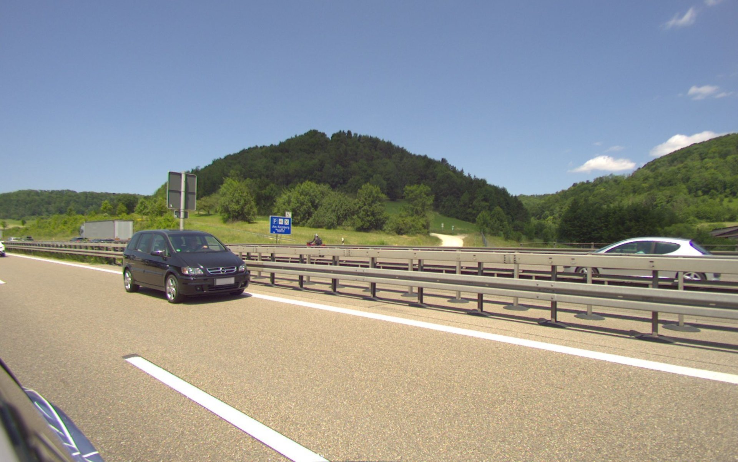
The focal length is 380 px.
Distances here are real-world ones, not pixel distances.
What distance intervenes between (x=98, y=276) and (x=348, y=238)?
5234 cm

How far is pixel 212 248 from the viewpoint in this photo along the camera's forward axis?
1027 cm

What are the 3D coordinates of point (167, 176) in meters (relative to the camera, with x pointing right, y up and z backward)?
(-8.56, 2.25, -16.79)

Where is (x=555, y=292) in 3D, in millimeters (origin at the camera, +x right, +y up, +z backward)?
(3030, -953, -6057)

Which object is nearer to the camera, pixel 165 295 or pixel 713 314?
pixel 713 314

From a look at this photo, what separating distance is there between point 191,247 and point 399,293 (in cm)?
586

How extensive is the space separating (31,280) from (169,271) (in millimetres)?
9480

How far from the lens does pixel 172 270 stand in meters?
8.54

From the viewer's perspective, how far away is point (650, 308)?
17.0ft

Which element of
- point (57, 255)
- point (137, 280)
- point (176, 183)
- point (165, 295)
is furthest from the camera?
point (57, 255)

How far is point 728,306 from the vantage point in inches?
187

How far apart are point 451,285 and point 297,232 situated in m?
72.1

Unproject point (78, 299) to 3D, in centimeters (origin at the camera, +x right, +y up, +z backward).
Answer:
(-689, -163, -929)

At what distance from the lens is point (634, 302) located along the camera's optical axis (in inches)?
209

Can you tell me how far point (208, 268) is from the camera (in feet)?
29.5

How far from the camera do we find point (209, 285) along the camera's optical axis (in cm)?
881

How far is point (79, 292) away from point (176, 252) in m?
3.44

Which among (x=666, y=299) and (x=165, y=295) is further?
(x=165, y=295)

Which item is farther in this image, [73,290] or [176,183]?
[176,183]

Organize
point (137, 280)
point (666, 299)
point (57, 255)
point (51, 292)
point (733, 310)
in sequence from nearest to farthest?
1. point (733, 310)
2. point (666, 299)
3. point (137, 280)
4. point (51, 292)
5. point (57, 255)

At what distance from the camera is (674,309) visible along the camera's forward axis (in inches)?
198

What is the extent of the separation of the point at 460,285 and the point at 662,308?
2939 millimetres

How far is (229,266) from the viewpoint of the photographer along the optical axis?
9.43 metres
